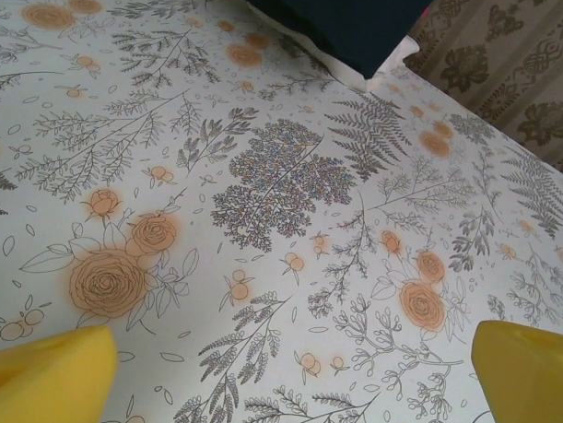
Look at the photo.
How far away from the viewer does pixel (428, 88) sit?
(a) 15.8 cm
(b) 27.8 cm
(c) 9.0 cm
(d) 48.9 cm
d

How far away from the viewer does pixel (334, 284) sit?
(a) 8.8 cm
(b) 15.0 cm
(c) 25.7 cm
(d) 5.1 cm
c

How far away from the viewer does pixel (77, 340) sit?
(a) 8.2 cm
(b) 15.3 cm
a

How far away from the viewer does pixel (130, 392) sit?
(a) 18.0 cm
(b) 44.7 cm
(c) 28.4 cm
a

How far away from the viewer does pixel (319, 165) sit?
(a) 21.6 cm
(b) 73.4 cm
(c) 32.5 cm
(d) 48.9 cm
c

